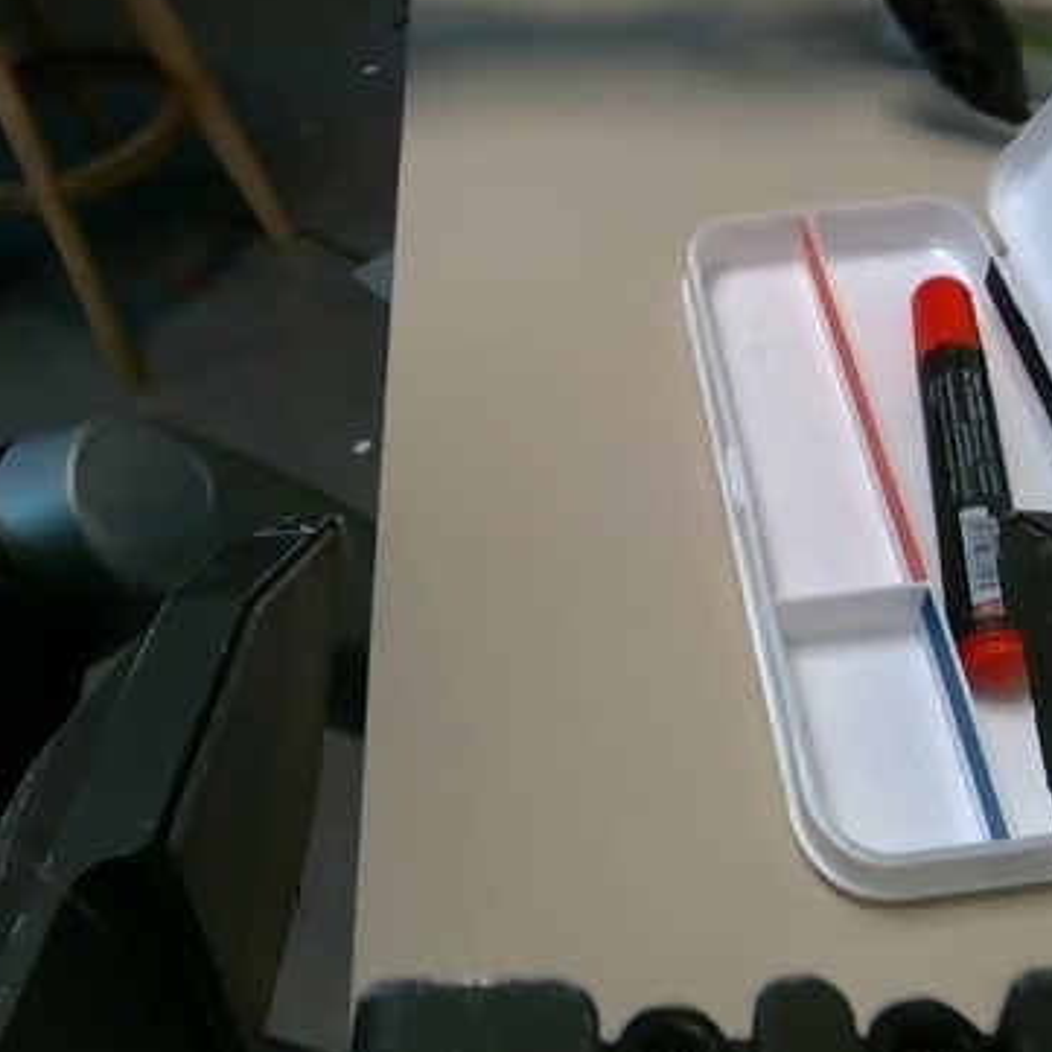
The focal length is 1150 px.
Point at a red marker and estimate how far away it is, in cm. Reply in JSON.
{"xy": [948, 356], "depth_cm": 29.1}
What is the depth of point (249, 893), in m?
0.089
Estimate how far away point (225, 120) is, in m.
1.456
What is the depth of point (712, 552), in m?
0.274
